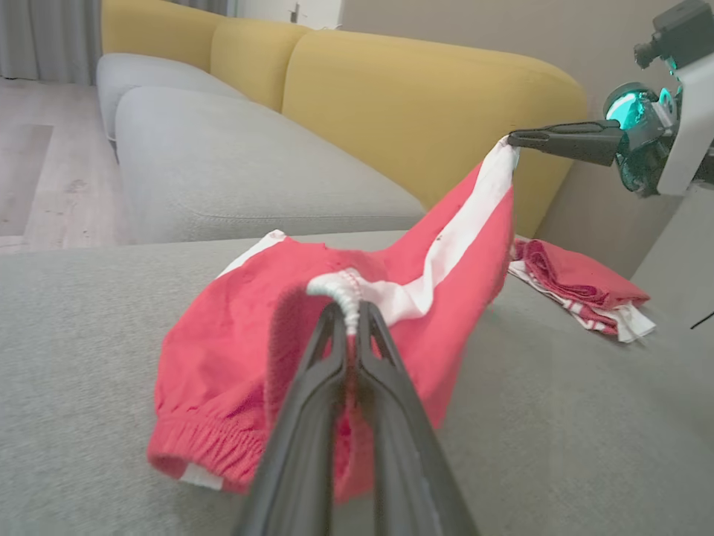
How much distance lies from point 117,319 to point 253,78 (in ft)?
5.832

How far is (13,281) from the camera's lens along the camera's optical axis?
0.863 ft

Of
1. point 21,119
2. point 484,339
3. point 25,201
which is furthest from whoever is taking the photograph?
point 21,119

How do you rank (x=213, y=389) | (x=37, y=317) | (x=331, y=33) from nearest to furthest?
(x=213, y=389) < (x=37, y=317) < (x=331, y=33)

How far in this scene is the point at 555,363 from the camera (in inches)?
12.94

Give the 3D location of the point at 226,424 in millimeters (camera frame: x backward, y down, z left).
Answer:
(-168, 75, 62)

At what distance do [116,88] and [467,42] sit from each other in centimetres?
129.6

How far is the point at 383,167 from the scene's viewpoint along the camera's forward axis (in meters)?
1.023

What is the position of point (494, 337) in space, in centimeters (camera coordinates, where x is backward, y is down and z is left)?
(-33.5, 6.4, -12.6)

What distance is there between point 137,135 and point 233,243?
2.170 ft

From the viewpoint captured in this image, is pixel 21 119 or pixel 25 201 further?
pixel 21 119

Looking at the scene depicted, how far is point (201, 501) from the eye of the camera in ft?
0.531

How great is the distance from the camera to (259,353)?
230 millimetres

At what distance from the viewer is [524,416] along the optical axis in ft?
0.857

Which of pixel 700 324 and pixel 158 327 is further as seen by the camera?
pixel 700 324

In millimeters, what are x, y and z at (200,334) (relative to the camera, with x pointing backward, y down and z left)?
(-234, 44, 103)

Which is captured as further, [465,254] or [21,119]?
[21,119]

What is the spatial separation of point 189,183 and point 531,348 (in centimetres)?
55.3

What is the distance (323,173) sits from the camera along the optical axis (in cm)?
75.2

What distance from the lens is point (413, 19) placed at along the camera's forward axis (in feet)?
4.367

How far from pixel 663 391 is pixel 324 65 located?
1.292 m

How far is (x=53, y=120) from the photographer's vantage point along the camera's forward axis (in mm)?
1793

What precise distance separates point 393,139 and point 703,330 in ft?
3.117
